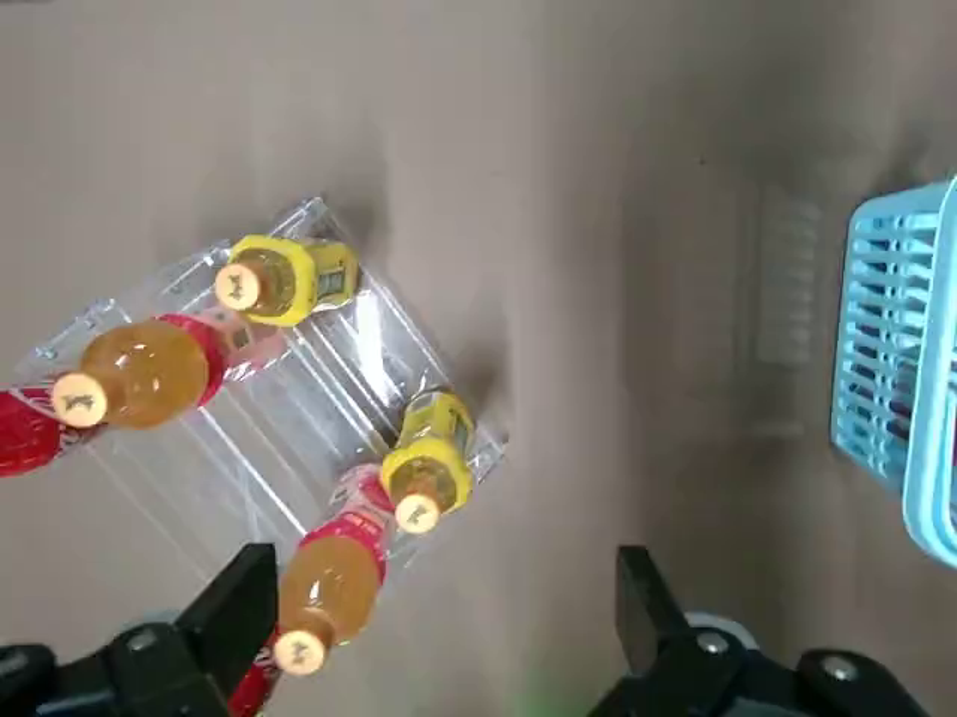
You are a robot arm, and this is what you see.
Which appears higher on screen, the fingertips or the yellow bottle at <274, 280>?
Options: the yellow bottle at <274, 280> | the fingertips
the yellow bottle at <274, 280>
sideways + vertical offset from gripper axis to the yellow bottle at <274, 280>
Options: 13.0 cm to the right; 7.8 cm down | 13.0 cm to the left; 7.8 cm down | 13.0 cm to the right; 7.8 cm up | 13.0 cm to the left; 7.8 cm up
13.0 cm to the left; 7.8 cm up
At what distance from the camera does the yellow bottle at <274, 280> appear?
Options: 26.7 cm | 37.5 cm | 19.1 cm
37.5 cm
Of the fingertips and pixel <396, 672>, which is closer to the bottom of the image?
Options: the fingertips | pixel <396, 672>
pixel <396, 672>
